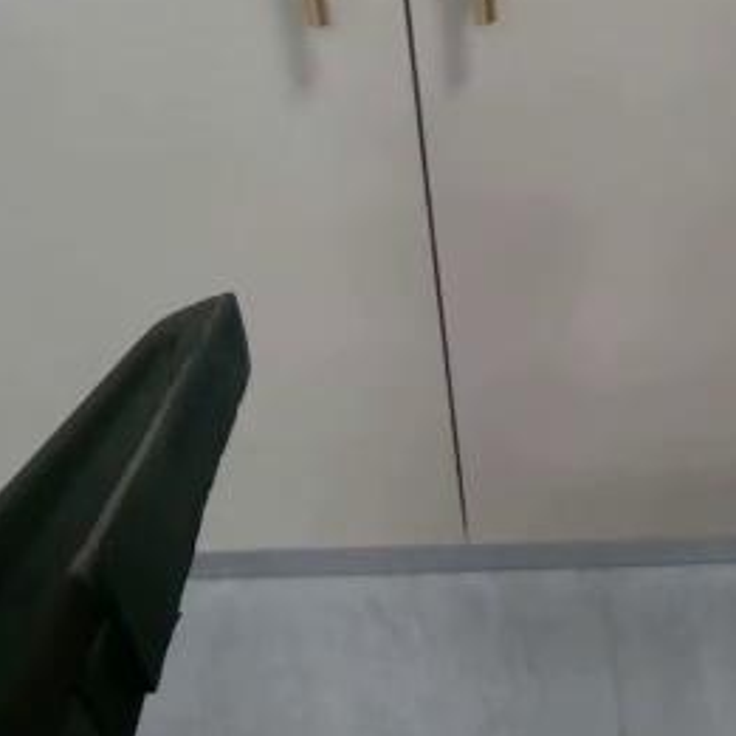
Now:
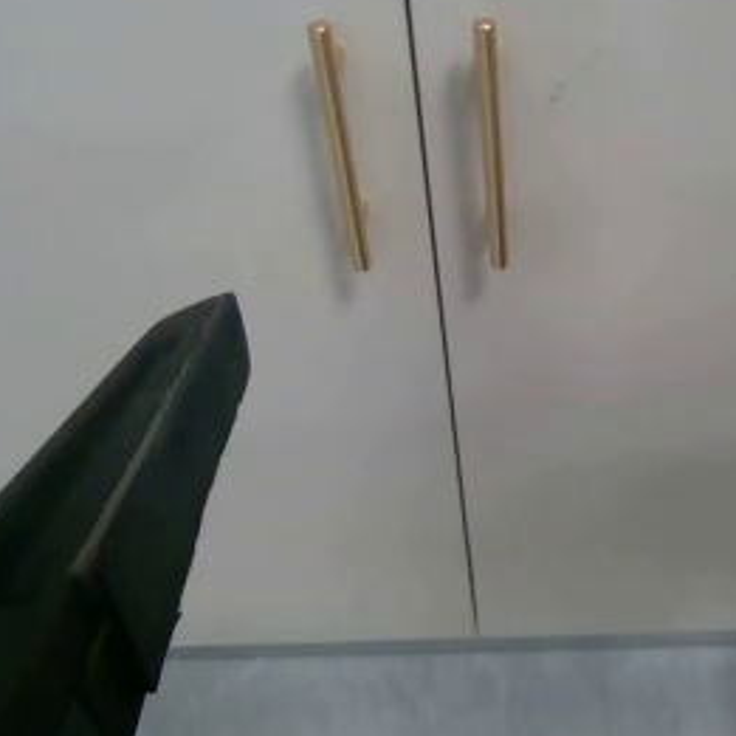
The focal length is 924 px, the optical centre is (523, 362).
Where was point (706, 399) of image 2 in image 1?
[728, 228]
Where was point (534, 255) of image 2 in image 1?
[526, 19]
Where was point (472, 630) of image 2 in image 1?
[462, 536]
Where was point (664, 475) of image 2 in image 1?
[678, 331]
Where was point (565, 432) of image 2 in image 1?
[565, 272]
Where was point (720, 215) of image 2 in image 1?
out of view
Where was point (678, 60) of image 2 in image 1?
out of view
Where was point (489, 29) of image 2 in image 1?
out of view
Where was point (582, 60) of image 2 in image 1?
out of view
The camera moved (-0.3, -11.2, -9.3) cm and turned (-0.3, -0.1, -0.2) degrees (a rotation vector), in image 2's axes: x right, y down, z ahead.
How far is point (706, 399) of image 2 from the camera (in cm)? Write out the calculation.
In image 1: (728, 228)
Lens distortion: small
Without the rotation = (728, 228) rotated by (0.3, 0.1, 0.2) degrees = (730, 224)
Parallax in y = 224 - 399 = -175 px
Pixels from centre = 224 - 362 = -138 px
Depth = (focal length × move down - pixels from centre × move ahead) / parallax = (924 × (-11.2) - (-138) × (-9.3)) / (-175) = (-10348.8 - 1283.4) / (-175) = -11632.2 / (-175) = 66.5 cm
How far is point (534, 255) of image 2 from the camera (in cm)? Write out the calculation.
In image 1: (526, 19)
Lens distortion: small
Without the rotation = (526, 19) rotated by (0.3, 0.1, 0.2) degrees = (529, 13)
Parallax in y = 13 - 255 = -242 px
Pixels from centre = 13 - 362 = -349 px
Depth = (focal length × move down - pixels from centre × move ahead) / parallax = (924 × (-11.2) - (-349) × (-9.3)) / (-242) = (-10348.8 - 3245.7) / (-242) = -13594.5 / (-242) = 56.2 cm
